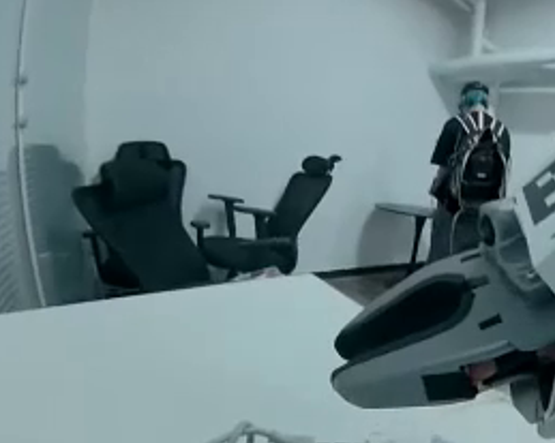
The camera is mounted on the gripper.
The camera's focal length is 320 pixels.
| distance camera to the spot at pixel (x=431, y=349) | 125 millimeters. |
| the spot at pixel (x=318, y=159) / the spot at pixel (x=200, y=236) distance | 908 millimeters. |
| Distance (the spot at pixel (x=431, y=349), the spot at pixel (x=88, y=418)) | 312 millimeters. |
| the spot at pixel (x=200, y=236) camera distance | 1760 millimeters. |
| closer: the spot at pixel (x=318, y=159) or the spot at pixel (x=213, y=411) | The spot at pixel (x=213, y=411). |
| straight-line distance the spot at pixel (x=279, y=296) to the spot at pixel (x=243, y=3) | 2063 millimeters. |
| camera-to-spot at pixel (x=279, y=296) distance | 554 millimeters. |
